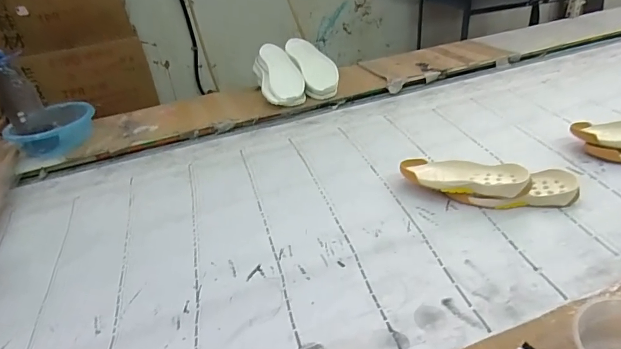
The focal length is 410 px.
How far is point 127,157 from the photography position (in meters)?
1.094

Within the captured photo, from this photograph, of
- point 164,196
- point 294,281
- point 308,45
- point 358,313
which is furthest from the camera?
point 308,45

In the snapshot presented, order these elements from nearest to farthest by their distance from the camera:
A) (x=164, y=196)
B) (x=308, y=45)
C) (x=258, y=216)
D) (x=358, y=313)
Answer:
(x=358, y=313)
(x=258, y=216)
(x=164, y=196)
(x=308, y=45)

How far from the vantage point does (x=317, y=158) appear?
98.9cm

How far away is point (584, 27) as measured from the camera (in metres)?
1.620

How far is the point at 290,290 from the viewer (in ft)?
2.105

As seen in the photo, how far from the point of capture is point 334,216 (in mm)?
793

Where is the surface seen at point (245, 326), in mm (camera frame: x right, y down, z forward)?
(-95, 223, 595)

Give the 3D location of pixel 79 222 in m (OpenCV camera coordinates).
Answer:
(-0.494, 0.103, 0.870)

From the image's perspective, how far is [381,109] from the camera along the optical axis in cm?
119.4

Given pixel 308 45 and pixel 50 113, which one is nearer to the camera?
pixel 50 113

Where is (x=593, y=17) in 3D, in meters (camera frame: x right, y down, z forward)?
(1.154, -0.638, 1.656)

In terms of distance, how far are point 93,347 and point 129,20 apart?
6.839ft

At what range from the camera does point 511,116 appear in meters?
1.070

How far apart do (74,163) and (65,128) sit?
0.138 m

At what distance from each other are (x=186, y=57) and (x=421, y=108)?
174.9 centimetres

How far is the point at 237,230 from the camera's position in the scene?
0.781 metres

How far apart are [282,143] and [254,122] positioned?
0.160 m

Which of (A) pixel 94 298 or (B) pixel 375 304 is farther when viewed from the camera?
(A) pixel 94 298

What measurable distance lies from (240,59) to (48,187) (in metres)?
1.651

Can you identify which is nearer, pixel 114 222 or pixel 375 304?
pixel 375 304

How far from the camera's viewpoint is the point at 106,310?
25.50 inches

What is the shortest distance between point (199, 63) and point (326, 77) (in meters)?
1.415
